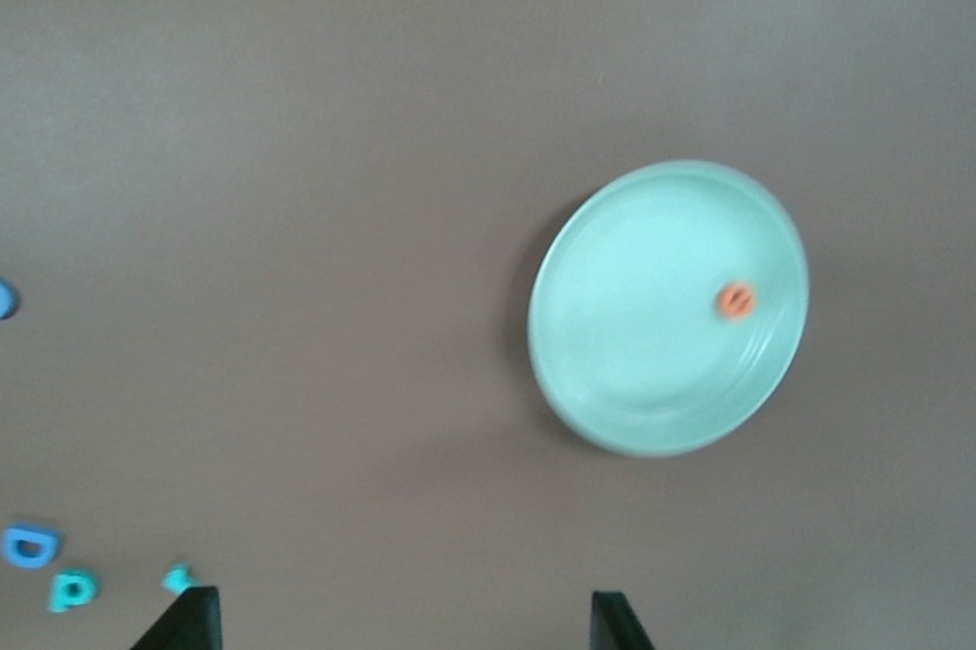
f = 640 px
the green plate at <652, 362> vertical offset from gripper line, gripper frame (cm) ... up 3
gripper approach distance the green plate at <652, 362> (cm) ... 30
the green plate at <652, 362> left or right of hand ... right
